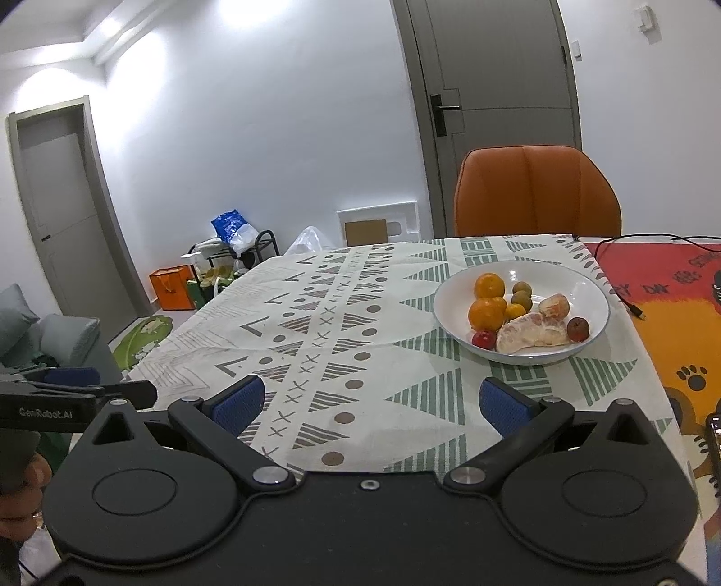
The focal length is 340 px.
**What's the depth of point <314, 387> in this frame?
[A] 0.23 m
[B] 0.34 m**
B

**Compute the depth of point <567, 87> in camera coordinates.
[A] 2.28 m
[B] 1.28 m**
B

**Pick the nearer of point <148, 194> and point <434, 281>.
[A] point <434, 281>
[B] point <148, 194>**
A

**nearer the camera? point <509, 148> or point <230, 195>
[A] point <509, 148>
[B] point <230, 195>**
A

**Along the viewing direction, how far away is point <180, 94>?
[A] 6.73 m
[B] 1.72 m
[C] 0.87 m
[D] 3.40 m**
B

